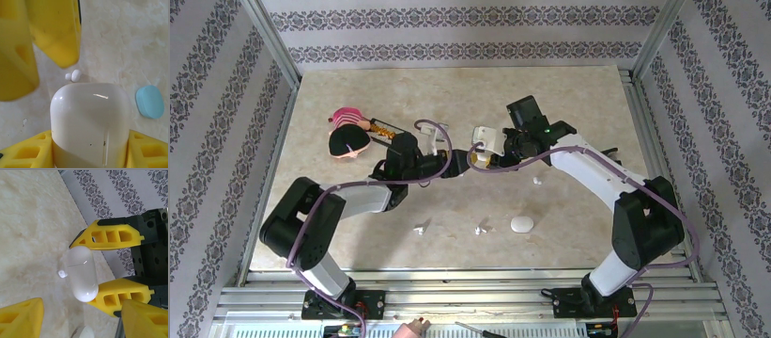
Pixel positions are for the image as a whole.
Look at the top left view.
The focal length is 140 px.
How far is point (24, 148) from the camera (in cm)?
7.0
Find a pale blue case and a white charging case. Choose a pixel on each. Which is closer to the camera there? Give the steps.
Pale blue case: at (150, 101), depth ~ 23.9 cm
White charging case: at (90, 123), depth ~ 6.8 cm
Comparison: 6.8 < 23.9
Answer: white charging case
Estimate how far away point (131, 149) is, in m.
0.067
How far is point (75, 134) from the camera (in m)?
0.070
